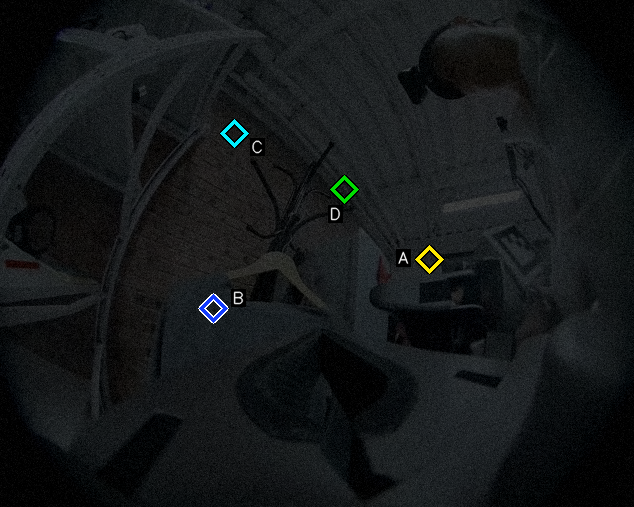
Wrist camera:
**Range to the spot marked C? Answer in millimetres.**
832

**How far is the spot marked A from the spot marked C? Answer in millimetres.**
3915

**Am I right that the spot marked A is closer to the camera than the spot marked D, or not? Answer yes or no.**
no

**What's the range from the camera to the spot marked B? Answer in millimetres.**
264

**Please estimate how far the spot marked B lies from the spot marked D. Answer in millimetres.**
1736

